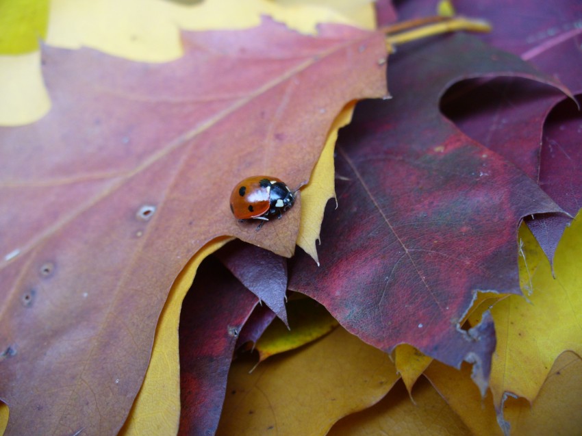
### How far from the maroon leaf @ (421, 212) is the ladybug's red shell @ (251, 197) in millimeters?
Approx. 17 millimeters

### which one closer to camera, the leaf stem @ (435, 30) or the ladybug's red shell @ (251, 197)?
The ladybug's red shell

